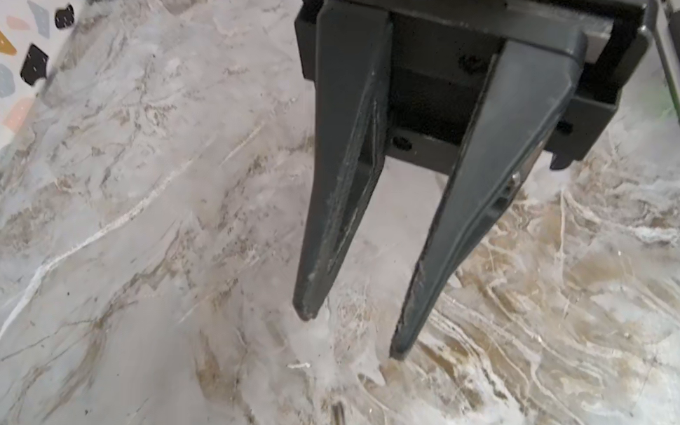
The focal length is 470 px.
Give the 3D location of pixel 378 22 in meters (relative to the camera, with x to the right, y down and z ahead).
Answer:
(0.010, -0.047, 0.130)

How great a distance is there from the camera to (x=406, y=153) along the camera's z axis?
181 mm

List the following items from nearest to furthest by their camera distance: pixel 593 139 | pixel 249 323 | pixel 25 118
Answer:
pixel 593 139 → pixel 249 323 → pixel 25 118

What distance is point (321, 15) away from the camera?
0.438ft

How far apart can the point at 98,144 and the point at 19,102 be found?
0.177 meters

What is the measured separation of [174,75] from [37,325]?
0.306 m

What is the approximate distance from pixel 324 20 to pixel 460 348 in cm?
27.6

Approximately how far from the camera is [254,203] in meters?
0.457

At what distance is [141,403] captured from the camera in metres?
0.372

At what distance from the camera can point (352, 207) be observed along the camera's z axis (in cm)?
15.3

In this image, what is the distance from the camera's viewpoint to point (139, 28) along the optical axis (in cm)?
65.3

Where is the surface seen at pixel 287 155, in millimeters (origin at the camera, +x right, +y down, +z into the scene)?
(-54, -52, 481)

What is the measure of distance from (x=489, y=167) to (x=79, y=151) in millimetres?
548

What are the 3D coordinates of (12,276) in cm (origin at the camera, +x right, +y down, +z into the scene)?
(-33.1, 6.1, 46.9)

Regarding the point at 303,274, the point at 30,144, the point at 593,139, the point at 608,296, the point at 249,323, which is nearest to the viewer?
the point at 303,274

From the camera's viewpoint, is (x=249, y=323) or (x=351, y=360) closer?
(x=351, y=360)

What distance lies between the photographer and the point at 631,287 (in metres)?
0.348

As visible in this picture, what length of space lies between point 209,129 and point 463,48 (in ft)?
1.407

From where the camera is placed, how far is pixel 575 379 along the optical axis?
1.055ft

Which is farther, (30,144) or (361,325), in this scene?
(30,144)

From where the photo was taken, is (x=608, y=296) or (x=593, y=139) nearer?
(x=593, y=139)

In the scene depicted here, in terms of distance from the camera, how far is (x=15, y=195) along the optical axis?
53.0cm

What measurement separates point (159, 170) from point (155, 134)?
5.3 centimetres
